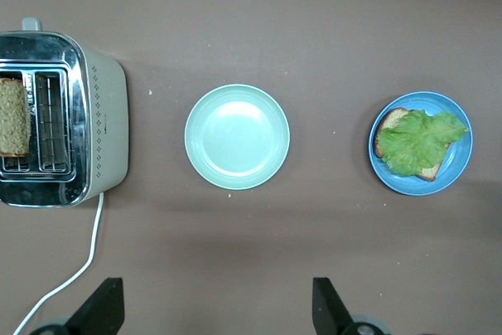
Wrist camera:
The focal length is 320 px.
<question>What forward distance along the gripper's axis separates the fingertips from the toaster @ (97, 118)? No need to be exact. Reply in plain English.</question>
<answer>32 centimetres.</answer>
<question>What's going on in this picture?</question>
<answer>Two dark gripper fingers reach in over a grey-brown surface that holds a toaster with bread in it, an empty mint-green plate, and a blue plate with lettuce on a slice of bread.</answer>
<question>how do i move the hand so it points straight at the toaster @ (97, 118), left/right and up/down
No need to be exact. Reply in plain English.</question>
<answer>Roughly 20 centimetres left and 10 centimetres up.</answer>
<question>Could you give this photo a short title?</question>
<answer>Making a Sandwich by Robot</answer>
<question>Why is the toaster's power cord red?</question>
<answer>It isn't red; the cord is white.</answer>
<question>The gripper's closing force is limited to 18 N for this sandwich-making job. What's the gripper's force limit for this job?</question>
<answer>The gripper's closing force is limited to 18 N.</answer>
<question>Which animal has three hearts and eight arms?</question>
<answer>An octopus has three hearts and eight arms.</answer>
